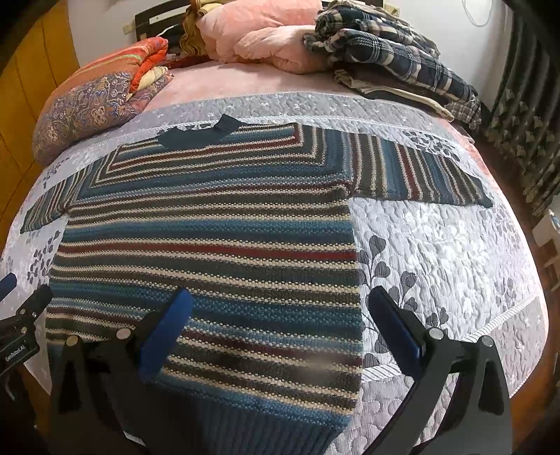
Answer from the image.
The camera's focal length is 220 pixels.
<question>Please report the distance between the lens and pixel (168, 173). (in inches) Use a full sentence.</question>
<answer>In this image, the depth of pixel (168, 173) is roughly 13.1 in.</answer>
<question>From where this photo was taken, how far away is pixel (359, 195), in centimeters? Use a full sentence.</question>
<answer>The estimated depth of pixel (359, 195) from the camera is 30.2 cm.</answer>
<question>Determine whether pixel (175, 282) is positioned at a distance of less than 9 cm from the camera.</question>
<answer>No.</answer>
